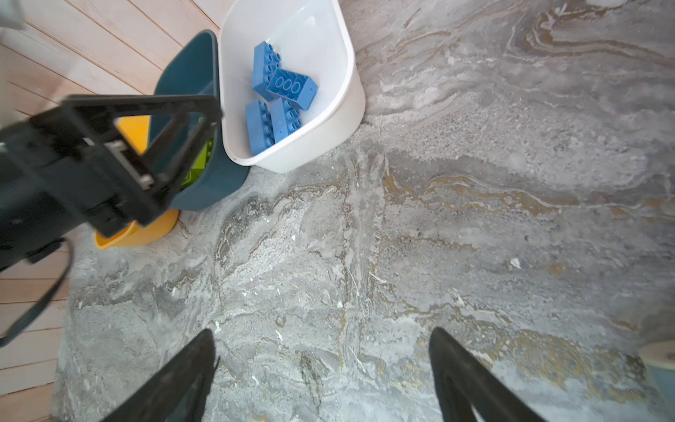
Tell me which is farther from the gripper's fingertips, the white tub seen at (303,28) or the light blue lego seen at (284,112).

The white tub

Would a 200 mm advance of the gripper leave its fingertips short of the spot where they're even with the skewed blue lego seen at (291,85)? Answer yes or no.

Yes

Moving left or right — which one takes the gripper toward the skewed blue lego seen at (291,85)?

Left

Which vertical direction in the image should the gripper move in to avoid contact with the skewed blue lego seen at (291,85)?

Down

